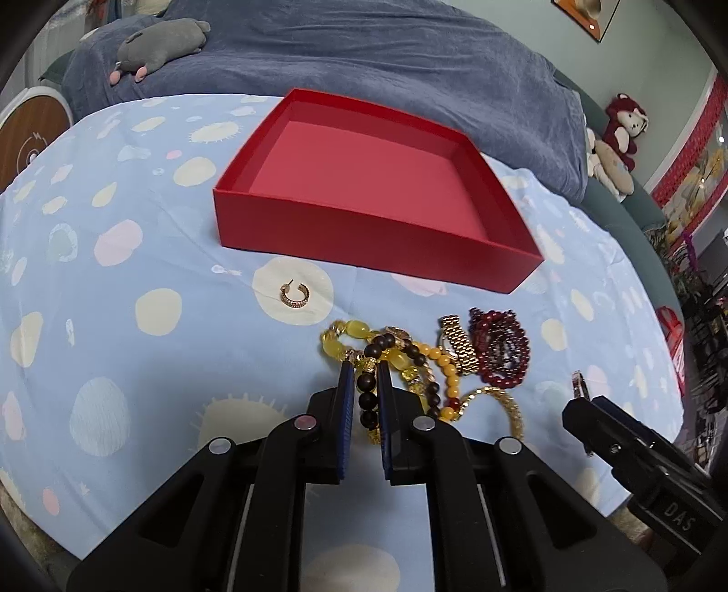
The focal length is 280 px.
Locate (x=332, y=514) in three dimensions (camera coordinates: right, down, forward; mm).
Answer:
(-16, 107, 106)

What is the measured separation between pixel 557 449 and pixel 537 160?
1099 millimetres

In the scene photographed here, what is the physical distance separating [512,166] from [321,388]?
105.7 centimetres

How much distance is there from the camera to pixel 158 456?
94 mm

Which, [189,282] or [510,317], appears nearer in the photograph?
[189,282]

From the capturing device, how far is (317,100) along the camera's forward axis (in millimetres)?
287

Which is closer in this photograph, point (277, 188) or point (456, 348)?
point (456, 348)

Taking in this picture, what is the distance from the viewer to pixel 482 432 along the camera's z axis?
0.493ft

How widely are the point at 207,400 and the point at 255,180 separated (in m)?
0.187

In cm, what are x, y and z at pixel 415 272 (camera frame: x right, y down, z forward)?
(3.7, -1.7, 20.1)

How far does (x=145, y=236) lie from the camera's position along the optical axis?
160 mm

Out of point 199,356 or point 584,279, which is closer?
point 199,356

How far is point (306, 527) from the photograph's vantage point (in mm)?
99

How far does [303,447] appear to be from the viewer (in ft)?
0.231

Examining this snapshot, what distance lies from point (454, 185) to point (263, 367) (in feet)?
0.977

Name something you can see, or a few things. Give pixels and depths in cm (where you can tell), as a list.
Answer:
- dark brown bead bracelet [366,400]
- grey plush toy [159,46]
- blue blanket [364,59]: 82.4 cm
- open red box [377,182]: 26.7 cm
- gold watch [459,344]: 17.3 cm
- gold earring [295,295]: 17.1 cm

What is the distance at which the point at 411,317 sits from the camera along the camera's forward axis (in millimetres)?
185

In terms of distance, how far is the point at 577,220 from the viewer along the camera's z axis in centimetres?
42.7
